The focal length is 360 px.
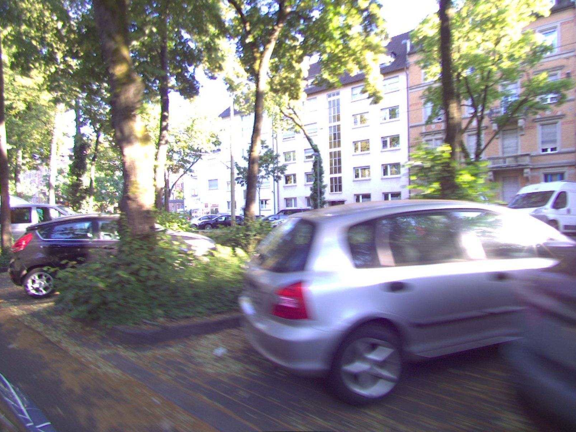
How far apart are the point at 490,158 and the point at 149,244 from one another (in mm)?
6768

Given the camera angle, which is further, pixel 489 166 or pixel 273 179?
pixel 273 179

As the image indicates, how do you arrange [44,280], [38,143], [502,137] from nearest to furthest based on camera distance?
1. [44,280]
2. [38,143]
3. [502,137]

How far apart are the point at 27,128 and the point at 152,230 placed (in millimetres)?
23087

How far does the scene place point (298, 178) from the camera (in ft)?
139

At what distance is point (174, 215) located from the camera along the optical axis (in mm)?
5420

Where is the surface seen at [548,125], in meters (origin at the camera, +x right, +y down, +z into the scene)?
(19.92, -6.72, 26.82)

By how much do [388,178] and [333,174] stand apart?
6.55 metres

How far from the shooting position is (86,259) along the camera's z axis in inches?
229

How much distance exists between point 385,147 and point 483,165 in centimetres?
3295

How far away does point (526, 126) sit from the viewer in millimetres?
27609

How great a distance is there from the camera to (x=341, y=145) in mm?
38588

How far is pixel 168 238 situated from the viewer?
5.46 meters

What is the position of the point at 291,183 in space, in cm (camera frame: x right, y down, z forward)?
(41, -417, 4679)

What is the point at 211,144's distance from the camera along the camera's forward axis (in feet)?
123

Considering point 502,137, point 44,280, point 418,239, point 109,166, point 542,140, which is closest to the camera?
point 418,239

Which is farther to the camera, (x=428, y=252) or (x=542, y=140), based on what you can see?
(x=542, y=140)

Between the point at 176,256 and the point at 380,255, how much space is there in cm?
305

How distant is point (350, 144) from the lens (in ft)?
125

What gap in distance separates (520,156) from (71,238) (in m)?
30.5

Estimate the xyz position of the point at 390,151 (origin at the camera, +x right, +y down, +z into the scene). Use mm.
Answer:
(10107, -6218, 35049)

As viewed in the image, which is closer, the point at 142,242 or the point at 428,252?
the point at 428,252

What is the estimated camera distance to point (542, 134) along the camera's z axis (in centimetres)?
2704
